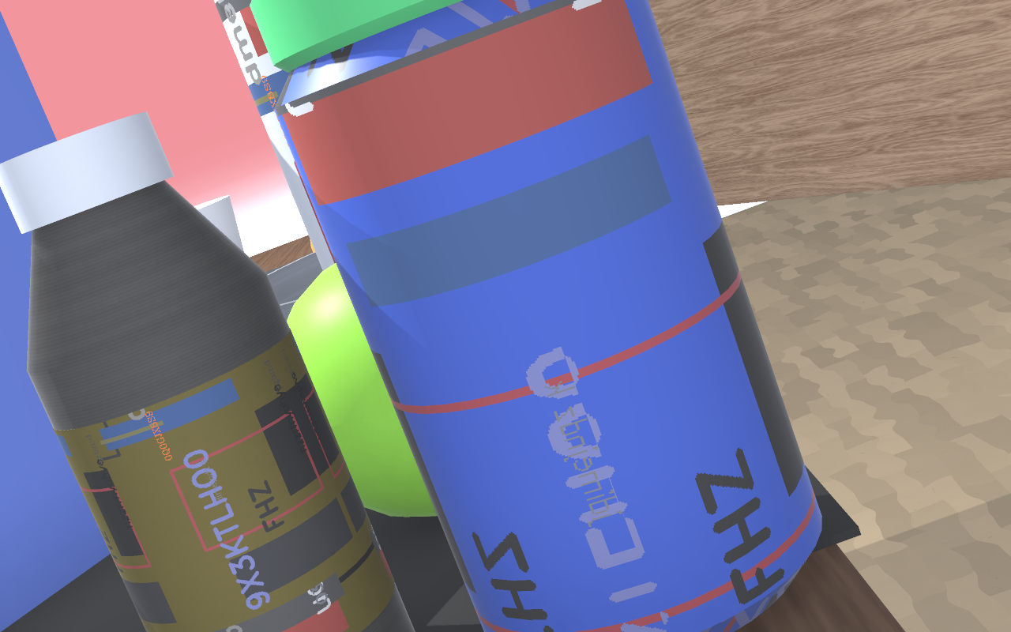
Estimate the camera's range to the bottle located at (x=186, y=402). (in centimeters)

About 23.0 centimeters

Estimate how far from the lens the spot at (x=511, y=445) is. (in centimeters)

About 21.4 centimeters

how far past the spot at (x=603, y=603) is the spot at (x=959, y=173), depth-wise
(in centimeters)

About 386.2 centimeters

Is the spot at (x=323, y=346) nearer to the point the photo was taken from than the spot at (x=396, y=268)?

Nope

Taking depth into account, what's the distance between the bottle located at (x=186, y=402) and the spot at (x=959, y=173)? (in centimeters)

About 415.5 centimeters

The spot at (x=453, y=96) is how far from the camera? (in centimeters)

About 20.0 centimeters

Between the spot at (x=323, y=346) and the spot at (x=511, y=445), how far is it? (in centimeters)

About 10.7 centimeters

